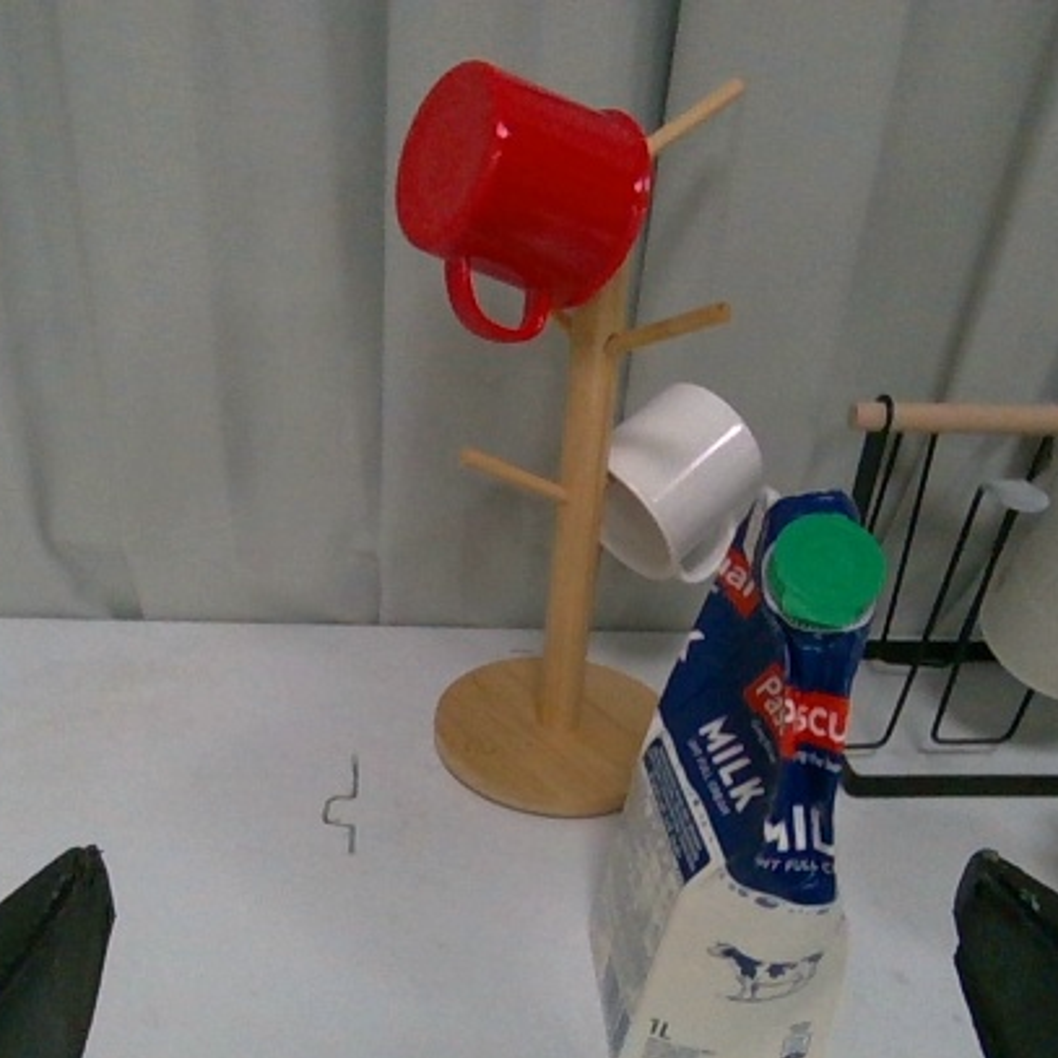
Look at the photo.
line length the cup at (518, 180) to the green cap at (825, 565): 17.0 centimetres
estimated width of the cup at (518, 180): 9.1 centimetres
true width of the green cap: 3.0 centimetres
depth to the cup at (518, 180): 35.0 centimetres
the green cap camera depth: 28.0 centimetres
